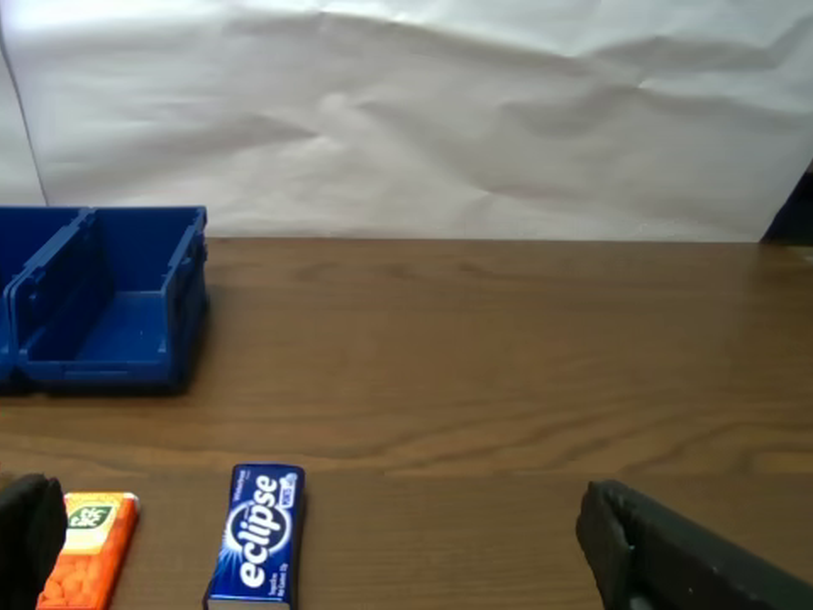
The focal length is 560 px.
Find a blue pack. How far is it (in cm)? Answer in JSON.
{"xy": [259, 539], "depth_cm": 25.2}
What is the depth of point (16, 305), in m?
0.342
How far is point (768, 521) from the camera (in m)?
0.296
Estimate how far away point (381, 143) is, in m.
0.547
